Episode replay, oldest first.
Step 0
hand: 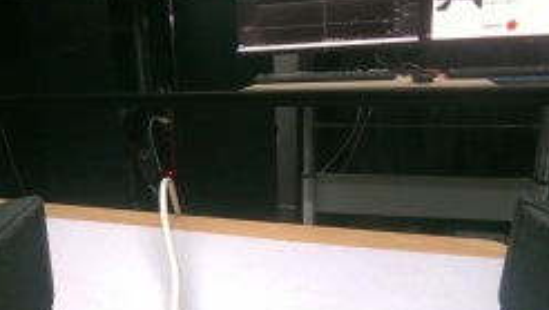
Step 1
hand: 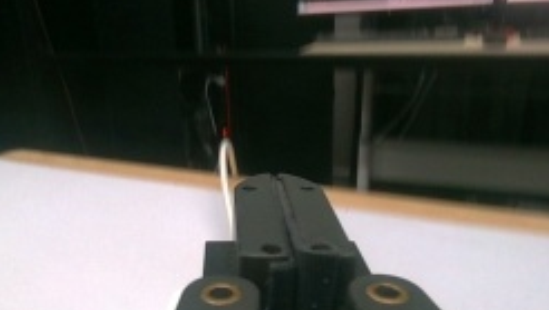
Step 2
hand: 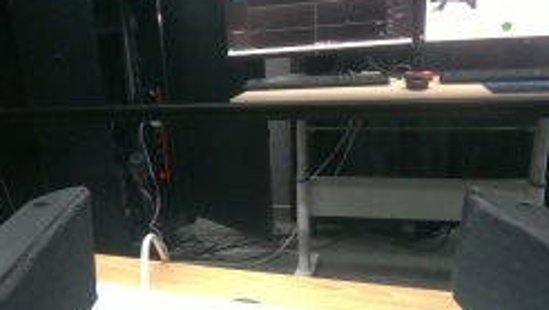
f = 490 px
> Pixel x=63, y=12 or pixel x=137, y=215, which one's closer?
pixel x=63, y=12
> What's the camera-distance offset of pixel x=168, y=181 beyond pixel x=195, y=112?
approximately 1.13 metres
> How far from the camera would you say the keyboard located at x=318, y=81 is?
approximately 1.57 metres
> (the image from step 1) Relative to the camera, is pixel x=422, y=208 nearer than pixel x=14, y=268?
nope
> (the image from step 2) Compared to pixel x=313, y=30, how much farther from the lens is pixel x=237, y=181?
approximately 0.37 metres
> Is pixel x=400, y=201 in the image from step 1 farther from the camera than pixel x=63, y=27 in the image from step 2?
nope
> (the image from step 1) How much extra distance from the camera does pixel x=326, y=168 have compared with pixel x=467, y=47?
approximately 0.96 metres
